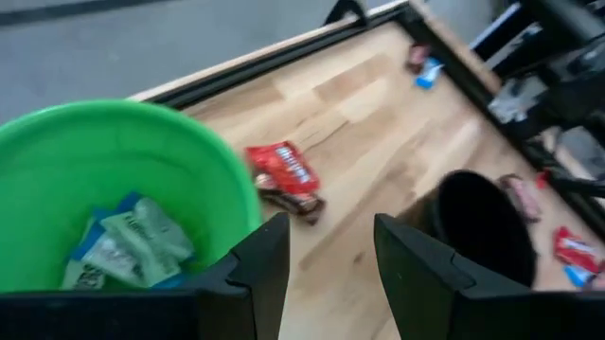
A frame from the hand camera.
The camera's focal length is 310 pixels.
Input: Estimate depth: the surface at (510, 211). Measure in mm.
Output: 365 millimetres
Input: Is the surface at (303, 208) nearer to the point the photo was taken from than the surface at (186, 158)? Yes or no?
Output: no
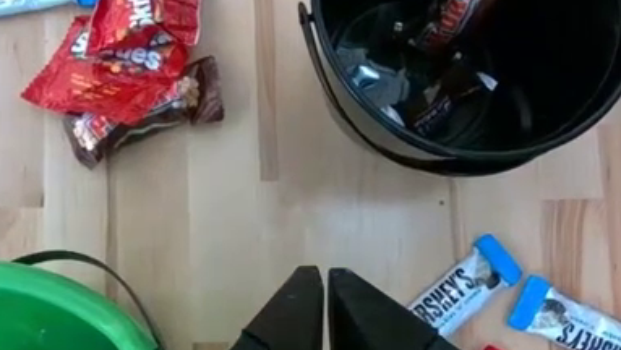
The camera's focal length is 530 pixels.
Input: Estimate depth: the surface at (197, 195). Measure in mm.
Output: 319 millimetres
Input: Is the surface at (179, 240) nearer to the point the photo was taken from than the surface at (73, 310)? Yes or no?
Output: no
